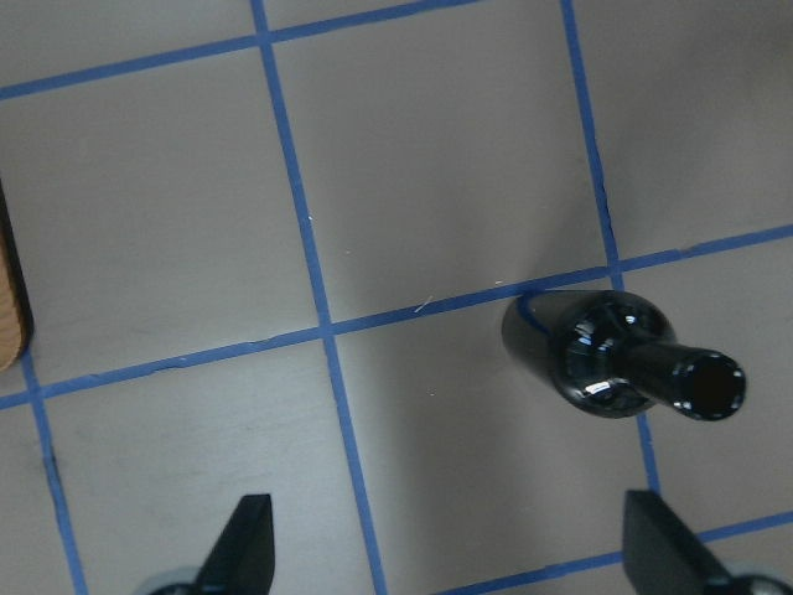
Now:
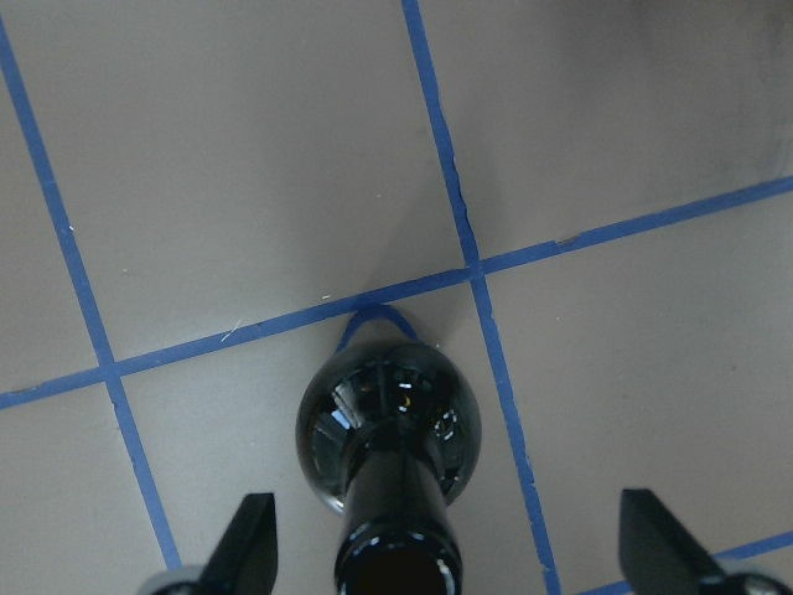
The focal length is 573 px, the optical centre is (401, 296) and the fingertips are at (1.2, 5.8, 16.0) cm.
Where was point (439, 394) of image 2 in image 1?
[654, 323]
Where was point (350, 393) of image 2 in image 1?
[590, 326]
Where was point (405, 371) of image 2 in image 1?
[626, 307]
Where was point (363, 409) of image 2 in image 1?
[605, 333]
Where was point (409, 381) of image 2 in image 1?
[631, 314]
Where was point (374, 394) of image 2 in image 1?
[608, 323]
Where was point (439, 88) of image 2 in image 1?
[595, 127]
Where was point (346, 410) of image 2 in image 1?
[589, 336]
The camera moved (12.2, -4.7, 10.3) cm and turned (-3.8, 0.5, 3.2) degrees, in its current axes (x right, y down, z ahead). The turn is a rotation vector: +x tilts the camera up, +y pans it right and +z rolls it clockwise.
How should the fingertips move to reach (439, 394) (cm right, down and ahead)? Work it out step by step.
Match in image 1: (654, 323)
Lens distortion: small
Without the rotation = (654, 323) rotated by (3.8, -0.5, -3.2) degrees = (648, 271)
Parallax in x = 648 - 439 = 209 px
Pixels from centre = 648 - 401 = 247 px
Depth = (focal length · move right - pixels from centre · move ahead) / parallax = (573 · 12.2 - 247 · 10.3) / 209 = (6990.6 - 2544.1) / 209 = 4446.5 / 209 = 21.3 cm
Right of the camera = (x - centre x) · depth / focal length = (439 - 401) · 21.3 / 573 = 1.4 cm
Down from the camera = (y - centre y) · depth / focal length = (394 - 296) · 21.3 / 573 = 3.6 cm
From the fingertips = (right, down, depth) - fingertips = (1.4, 3.6, 21.3) - (1.2, 5.8, 16.0) = (0.2, -2.2, 5.3) cm
Between the fingers? no
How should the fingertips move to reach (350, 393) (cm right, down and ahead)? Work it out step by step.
Match in image 1: (590, 326)
Lens distortion: small
Without the rotation = (590, 326) rotated by (3.8, -0.5, -3.2) degrees = (585, 278)
Parallax in x = 585 - 350 = 235 px
Pixels from centre = 585 - 401 = 184 px
Depth = (focal length · move right - pixels from centre · move ahead) / parallax = (573 · 12.2 - 184 · 10.3) / 235 = (6990.6 - 1895.2) / 235 = 5095.4 / 235 = 21.7 cm
Right of the camera = (x - centre x) · depth / focal length = (350 - 401) · 21.7 / 573 = -1.9 cm
Down from the camera = (y - centre y) · depth / focal length = (393 - 296) · 21.7 / 573 = 3.7 cm
From the fingertips = (right, down, depth) - fingertips = (-1.9, 3.7, 21.7) - (1.2, 5.8, 16.0) = (-3.1, -2.1, 5.7) cm
Between the fingers? no
